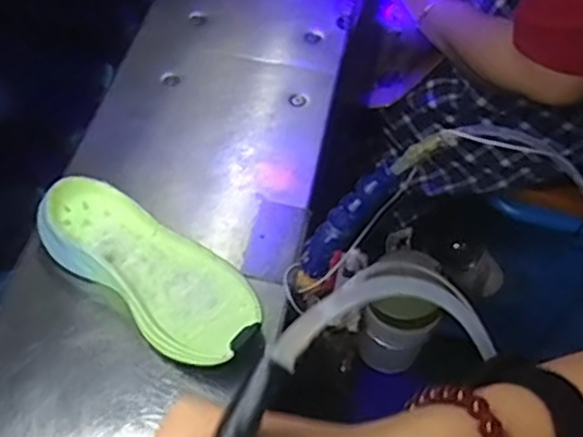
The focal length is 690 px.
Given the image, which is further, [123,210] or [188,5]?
[188,5]

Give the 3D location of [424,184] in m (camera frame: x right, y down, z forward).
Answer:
(0.198, -0.051, 1.020)

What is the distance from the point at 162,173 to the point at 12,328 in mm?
200

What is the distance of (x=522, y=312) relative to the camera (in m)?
1.17

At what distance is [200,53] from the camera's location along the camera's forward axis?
781 millimetres

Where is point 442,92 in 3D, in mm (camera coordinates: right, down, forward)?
(199, -166, 906)

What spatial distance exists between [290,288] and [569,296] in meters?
0.63

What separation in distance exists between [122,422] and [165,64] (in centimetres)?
41.1

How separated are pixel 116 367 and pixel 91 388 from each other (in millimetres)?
25

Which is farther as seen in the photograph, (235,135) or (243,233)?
(235,135)

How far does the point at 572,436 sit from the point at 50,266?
464 mm

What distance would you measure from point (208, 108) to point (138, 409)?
0.34m

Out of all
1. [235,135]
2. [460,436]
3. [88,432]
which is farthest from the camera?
[235,135]

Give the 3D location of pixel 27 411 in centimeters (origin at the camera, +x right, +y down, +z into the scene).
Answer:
(-20.3, 14.8, 52.5)

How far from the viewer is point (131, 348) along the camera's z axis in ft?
1.85

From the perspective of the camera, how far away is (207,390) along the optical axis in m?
0.54

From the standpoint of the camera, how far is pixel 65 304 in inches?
23.02

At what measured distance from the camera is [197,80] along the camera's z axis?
0.76 metres

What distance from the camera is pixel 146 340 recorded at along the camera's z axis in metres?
0.56

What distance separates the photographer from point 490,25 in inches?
28.35

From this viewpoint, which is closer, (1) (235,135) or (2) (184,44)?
(1) (235,135)

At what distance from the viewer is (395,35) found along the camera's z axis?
1064 mm

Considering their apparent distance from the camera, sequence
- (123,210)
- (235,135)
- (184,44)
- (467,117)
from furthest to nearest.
(467,117) > (184,44) > (235,135) > (123,210)
